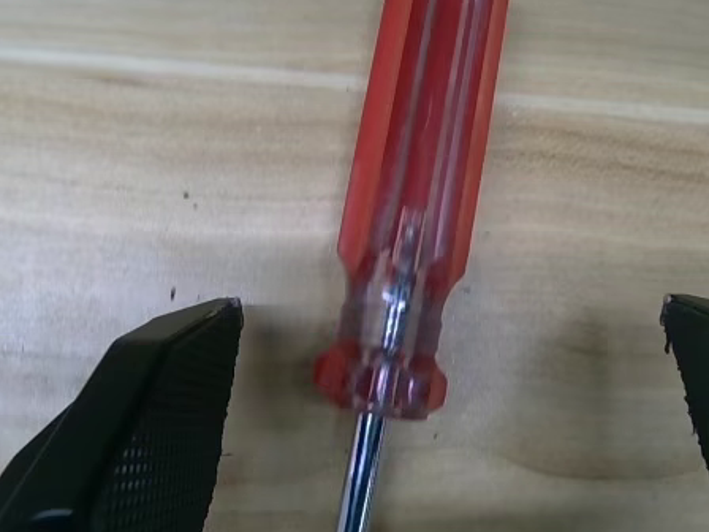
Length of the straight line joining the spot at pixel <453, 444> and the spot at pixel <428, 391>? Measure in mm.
18 mm

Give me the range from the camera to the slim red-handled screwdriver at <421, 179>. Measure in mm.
106 mm

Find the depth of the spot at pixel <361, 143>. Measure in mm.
114 mm

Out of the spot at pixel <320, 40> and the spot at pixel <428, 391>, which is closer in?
the spot at pixel <428, 391>

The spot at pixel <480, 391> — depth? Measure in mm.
118 mm

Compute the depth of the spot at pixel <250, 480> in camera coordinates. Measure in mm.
113 mm

